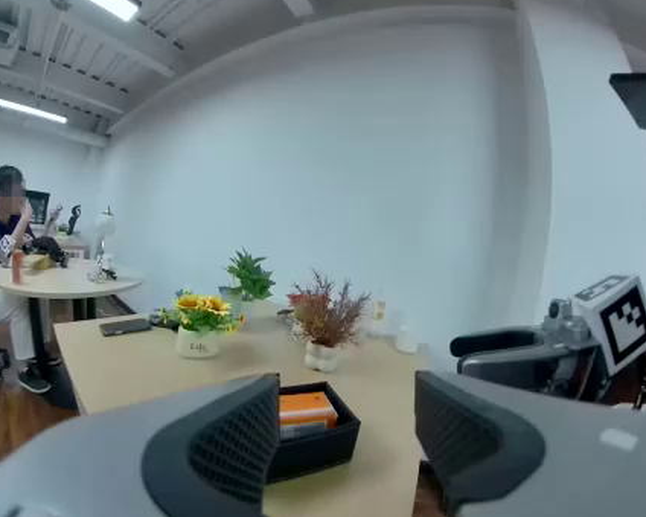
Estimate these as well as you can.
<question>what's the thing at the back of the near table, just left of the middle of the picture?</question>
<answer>a green leafy potted plant</answer>
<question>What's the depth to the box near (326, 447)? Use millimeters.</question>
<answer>289 millimetres</answer>
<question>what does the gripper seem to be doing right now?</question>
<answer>reaching toward a black open box</answer>
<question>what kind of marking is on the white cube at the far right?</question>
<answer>it has a black and white square pattern that looks like a printed marker tag.</answer>
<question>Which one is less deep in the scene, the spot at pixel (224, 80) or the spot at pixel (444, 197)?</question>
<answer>the spot at pixel (444, 197)</answer>
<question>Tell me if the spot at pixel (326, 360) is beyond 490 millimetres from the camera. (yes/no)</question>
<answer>yes</answer>
